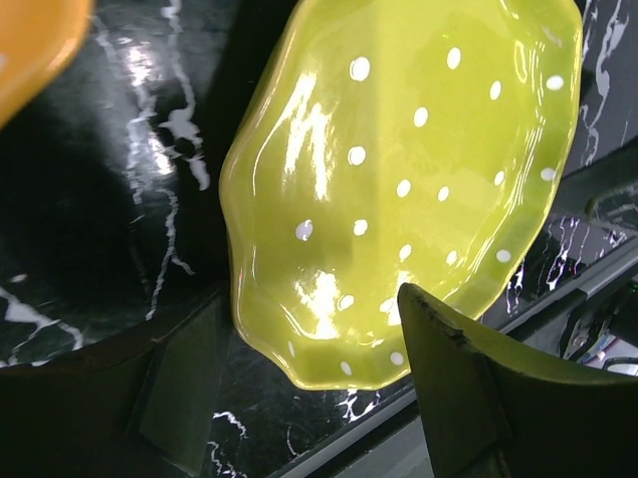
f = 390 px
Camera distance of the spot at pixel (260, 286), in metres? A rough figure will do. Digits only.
0.15
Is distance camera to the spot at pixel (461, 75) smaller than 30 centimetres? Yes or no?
Yes
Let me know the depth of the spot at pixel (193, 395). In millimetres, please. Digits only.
102
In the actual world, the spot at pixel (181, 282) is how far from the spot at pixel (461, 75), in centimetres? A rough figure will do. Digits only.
14
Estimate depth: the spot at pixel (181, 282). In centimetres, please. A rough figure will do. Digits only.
14
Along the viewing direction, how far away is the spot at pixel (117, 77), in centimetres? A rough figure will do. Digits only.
10
